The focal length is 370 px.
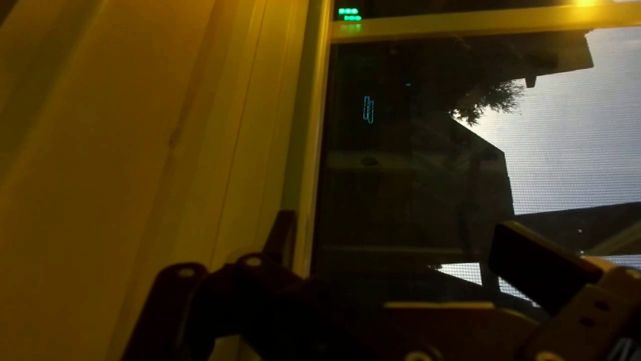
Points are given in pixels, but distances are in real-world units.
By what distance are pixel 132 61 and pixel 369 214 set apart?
0.486 ft

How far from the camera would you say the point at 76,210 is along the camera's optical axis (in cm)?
11.2

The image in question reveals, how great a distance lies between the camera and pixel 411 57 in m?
0.24

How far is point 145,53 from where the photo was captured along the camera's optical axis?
144mm

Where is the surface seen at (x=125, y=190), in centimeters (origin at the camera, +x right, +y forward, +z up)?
(-7.0, 13.0, -0.3)

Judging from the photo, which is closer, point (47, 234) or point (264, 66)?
point (47, 234)

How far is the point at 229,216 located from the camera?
0.16m

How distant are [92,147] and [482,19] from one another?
22.1 cm

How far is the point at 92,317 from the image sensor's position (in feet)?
0.37

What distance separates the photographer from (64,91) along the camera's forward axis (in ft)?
0.36

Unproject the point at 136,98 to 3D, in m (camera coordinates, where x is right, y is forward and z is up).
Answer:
(-0.070, 0.139, 0.032)

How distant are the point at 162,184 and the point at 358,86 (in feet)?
0.47

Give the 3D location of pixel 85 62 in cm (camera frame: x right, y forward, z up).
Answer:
(-7.6, 11.8, 3.8)

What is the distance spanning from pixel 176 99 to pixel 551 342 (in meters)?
0.16

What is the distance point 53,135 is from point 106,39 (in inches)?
1.61

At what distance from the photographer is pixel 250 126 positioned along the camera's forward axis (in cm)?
18.1

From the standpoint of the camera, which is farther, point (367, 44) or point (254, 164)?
point (367, 44)

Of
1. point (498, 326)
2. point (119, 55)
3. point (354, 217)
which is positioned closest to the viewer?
point (498, 326)

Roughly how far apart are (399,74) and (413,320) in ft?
0.60

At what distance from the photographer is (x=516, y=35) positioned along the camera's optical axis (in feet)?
0.73

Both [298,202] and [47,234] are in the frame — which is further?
[298,202]

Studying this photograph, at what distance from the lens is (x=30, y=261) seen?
0.10 meters

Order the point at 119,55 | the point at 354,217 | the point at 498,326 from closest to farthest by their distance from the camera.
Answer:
the point at 498,326
the point at 119,55
the point at 354,217
